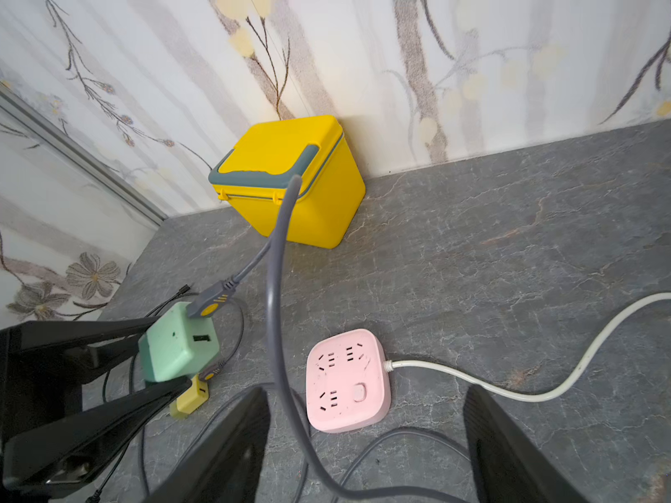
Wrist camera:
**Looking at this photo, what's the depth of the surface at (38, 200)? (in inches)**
26.9 inches

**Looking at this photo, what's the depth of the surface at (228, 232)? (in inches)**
27.1 inches

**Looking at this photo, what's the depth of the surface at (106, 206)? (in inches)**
31.1 inches

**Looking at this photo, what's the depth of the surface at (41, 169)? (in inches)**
27.1 inches

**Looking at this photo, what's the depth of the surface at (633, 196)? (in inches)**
12.7 inches

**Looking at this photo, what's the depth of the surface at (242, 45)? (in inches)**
18.7 inches

